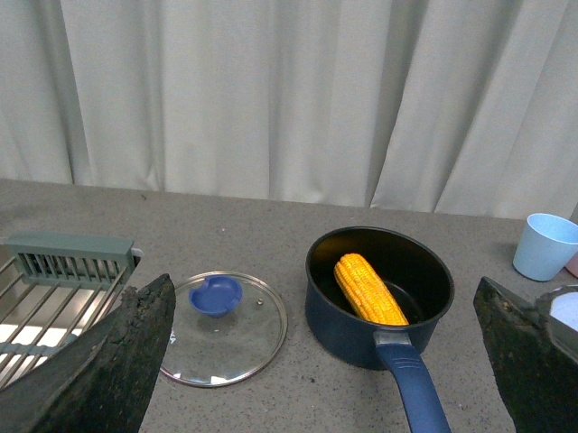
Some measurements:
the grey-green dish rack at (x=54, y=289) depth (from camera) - 57.1cm
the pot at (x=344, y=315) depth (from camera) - 36.2cm
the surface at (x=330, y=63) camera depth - 56.6cm
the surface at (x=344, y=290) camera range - 45.6cm
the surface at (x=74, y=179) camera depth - 72.4cm
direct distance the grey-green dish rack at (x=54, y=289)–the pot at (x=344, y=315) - 47.9cm
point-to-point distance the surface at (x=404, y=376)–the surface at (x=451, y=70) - 48.0cm
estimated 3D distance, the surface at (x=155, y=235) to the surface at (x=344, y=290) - 32.6cm
